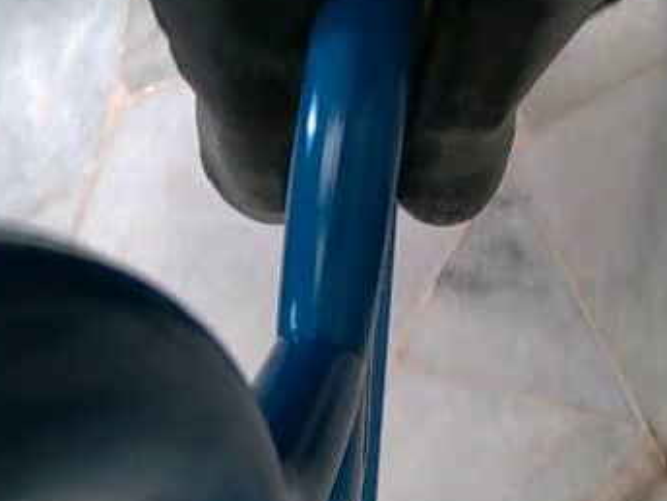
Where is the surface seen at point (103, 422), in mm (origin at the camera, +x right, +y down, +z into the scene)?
(-17, 13, 59)

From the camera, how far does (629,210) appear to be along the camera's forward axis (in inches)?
23.80

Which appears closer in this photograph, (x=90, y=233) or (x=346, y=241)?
(x=346, y=241)

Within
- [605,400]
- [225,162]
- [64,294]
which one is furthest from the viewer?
[605,400]

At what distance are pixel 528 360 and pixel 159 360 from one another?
0.57 metres

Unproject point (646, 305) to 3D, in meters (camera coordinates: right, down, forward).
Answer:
(0.252, 0.045, 0.603)

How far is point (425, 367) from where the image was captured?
2.002 ft

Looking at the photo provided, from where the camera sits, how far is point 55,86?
0.62 meters

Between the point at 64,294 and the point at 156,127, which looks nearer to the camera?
the point at 64,294

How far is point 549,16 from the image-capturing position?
64 mm

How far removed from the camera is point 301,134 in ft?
0.22

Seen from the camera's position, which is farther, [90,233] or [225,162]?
[90,233]

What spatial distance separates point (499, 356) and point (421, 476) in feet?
0.38

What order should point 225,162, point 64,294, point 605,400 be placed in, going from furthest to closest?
1. point 605,400
2. point 225,162
3. point 64,294

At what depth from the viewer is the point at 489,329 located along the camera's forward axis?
0.61m

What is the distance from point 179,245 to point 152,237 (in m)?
0.02

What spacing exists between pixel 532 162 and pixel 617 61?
10.6 centimetres

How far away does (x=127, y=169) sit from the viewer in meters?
0.62

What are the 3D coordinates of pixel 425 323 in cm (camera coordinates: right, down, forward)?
(7.4, 5.9, 61.0)

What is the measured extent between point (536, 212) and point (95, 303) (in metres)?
0.57

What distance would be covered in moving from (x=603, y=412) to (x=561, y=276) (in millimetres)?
116

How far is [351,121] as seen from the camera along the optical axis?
0.07 metres

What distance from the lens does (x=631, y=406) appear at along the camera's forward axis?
23.69 inches
